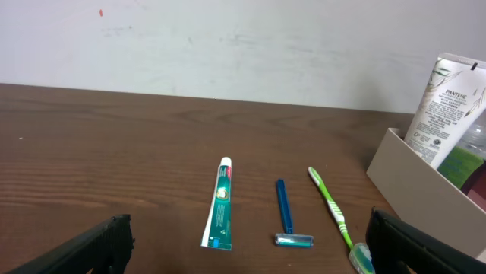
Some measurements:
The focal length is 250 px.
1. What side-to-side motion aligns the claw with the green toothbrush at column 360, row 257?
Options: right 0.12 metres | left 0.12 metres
right 0.12 metres
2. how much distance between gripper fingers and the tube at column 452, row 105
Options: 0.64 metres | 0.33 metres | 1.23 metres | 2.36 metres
0.33 metres
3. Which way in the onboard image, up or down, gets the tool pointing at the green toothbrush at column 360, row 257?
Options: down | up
down
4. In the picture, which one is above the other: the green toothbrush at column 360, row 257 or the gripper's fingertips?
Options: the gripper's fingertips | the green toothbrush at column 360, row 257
the gripper's fingertips
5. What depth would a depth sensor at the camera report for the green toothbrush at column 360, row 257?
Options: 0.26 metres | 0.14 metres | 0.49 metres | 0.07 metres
0.26 metres
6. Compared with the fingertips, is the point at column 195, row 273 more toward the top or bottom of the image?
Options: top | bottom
bottom
